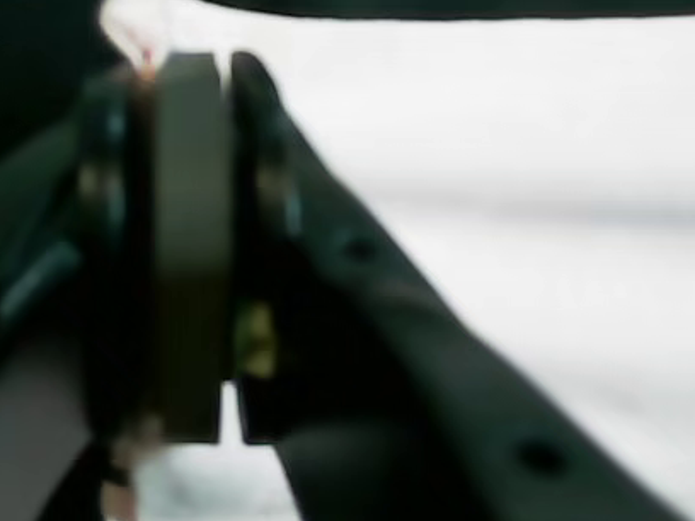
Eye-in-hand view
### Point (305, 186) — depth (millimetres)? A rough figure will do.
97

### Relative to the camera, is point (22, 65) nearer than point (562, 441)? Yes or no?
no

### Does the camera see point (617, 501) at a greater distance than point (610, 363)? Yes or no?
no

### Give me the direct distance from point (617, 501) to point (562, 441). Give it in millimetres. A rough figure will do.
6

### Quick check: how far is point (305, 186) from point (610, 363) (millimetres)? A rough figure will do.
158

